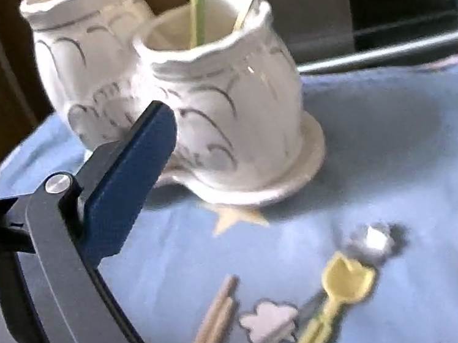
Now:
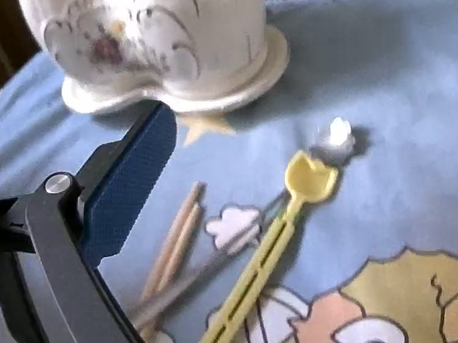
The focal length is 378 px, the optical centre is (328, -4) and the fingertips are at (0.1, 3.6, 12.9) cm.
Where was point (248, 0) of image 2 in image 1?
[286, 99]
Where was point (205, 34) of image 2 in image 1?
[242, 136]
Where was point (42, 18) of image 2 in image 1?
[66, 100]
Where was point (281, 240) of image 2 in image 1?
[318, 340]
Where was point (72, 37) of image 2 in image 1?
[98, 122]
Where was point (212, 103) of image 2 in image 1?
[247, 196]
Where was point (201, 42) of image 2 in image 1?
[237, 143]
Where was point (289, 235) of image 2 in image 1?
[326, 335]
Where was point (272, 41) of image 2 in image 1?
[307, 132]
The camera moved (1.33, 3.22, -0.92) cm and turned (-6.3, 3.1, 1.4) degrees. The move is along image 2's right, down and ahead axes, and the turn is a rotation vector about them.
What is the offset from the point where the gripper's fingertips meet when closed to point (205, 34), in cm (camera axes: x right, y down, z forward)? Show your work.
Match in image 1: (242, 136)
Lens distortion: too large to triangulate
Estimated depth ≈ 19.2 cm
Right of the camera ≈ -6.5 cm
Down from the camera ≈ 2.0 cm
Offset = (right, down, depth) − fingertips = (-6.5, 2.0, 19.2) − (0.1, 3.6, 12.9) = (-6.6, -1.6, 6.3) cm
Would closing now pinch that exact spot? no
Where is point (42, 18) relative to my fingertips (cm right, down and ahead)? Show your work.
Match in image 1: (66, 100)
Lens distortion: too large to triangulate
Estimated depth ≈ 18.2 cm
Right of the camera ≈ -17.5 cm
Down from the camera ≈ 1.3 cm
Offset = (right, down, depth) − fingertips = (-17.5, 1.3, 18.2) − (0.1, 3.6, 12.9) = (-17.6, -2.3, 5.3) cm
Would closing now pinch that exact spot? no
